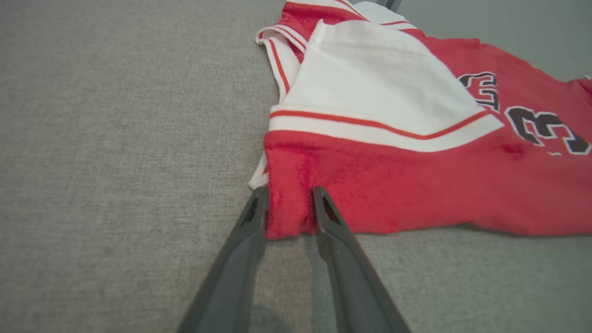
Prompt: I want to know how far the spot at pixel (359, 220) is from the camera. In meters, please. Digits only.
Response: 0.100

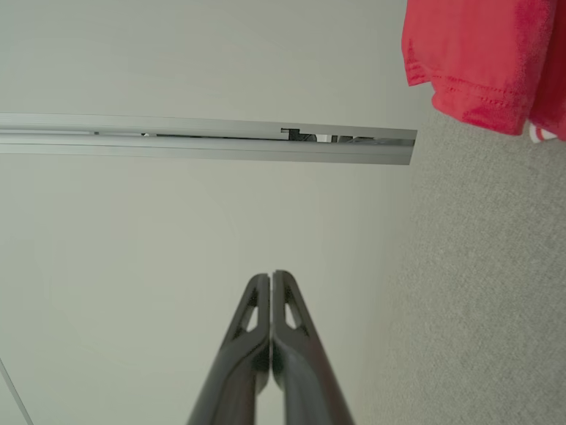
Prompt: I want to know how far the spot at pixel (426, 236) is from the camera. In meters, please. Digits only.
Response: 0.344

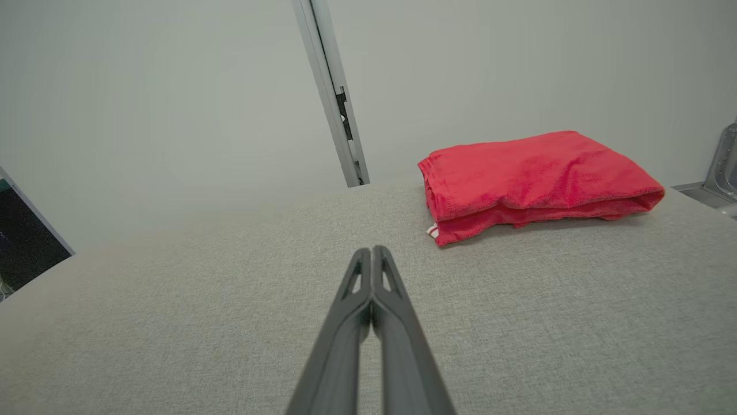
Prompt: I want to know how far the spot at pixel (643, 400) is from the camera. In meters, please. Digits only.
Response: 0.141

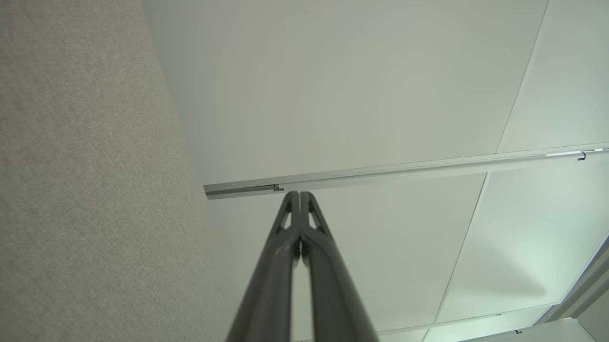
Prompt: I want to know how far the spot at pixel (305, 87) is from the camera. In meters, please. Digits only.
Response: 0.614

